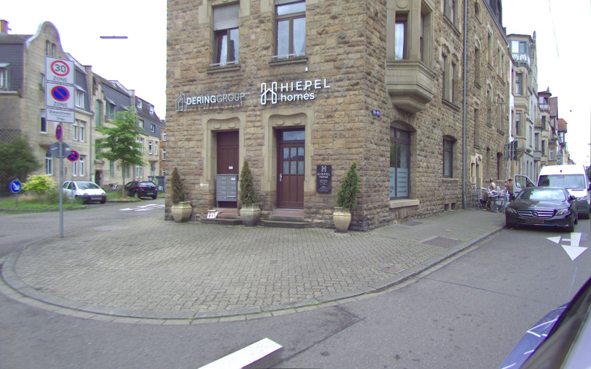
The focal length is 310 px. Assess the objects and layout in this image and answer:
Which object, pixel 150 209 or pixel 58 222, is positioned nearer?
pixel 58 222

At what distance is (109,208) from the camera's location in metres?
17.3

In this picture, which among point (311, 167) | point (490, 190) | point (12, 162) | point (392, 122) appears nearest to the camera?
point (311, 167)

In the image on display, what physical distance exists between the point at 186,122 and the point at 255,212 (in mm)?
4053

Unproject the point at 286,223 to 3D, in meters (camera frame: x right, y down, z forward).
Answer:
(-0.17, 1.21, 9.14)

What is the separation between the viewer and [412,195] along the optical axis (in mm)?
11634

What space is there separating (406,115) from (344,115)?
3098mm

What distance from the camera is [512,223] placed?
10828 millimetres

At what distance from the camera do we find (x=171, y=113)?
35.5 ft

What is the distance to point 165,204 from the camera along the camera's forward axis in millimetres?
10871

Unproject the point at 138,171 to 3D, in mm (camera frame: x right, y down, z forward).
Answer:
(-22682, -1325, 45415)

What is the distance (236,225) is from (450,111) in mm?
11130

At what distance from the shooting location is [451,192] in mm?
14291

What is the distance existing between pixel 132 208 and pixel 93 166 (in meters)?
22.3

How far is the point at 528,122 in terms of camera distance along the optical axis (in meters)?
33.1

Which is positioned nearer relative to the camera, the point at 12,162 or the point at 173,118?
the point at 173,118

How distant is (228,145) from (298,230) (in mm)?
4046

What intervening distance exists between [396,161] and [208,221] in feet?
27.0

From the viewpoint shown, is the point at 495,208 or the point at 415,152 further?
the point at 495,208

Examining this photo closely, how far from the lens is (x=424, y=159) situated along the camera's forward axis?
39.2 feet

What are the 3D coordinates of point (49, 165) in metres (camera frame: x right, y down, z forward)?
(-23.10, -1.39, 29.17)

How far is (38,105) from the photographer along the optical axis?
2718 cm

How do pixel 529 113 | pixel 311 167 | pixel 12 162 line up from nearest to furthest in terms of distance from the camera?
pixel 311 167 < pixel 12 162 < pixel 529 113
